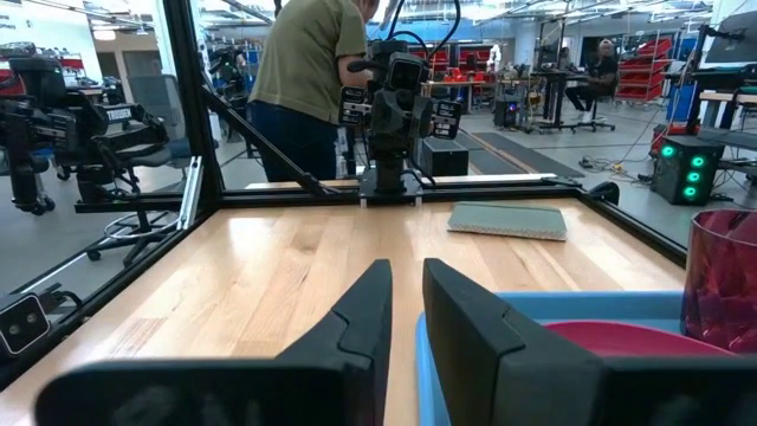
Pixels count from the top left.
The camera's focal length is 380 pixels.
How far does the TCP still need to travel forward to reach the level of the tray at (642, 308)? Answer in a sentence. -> The approach depth from the fingertips to the tray at (642, 308) is about 22.2 cm.
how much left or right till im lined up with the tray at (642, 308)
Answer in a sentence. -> The arm's lateral step to align the jaws with the tray at (642, 308) is 25.2 cm to the right.
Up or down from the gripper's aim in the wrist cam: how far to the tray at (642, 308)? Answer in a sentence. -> To line the gripper up with the tray at (642, 308) in its own frame, it must move 16.6 cm down.
